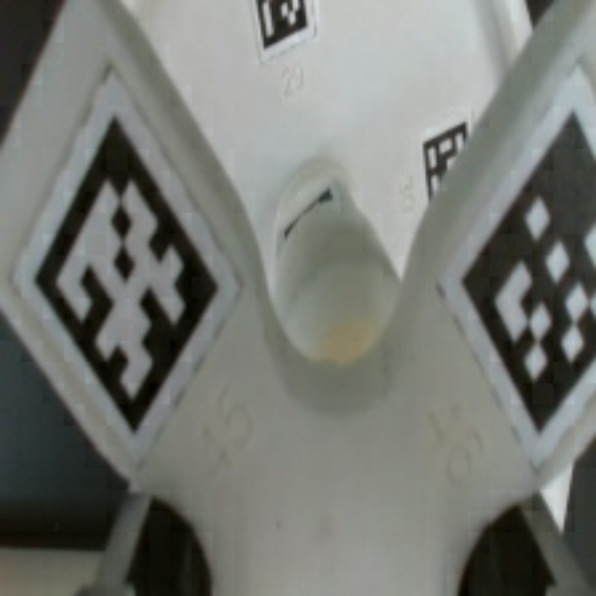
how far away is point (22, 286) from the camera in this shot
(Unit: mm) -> 61 mm
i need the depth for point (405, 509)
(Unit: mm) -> 71 mm
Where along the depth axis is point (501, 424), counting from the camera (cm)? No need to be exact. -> 7 cm
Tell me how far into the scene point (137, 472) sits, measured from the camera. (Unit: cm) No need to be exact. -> 7 cm
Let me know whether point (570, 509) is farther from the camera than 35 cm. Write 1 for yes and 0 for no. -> 0
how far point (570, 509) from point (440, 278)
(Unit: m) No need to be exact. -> 0.23 m
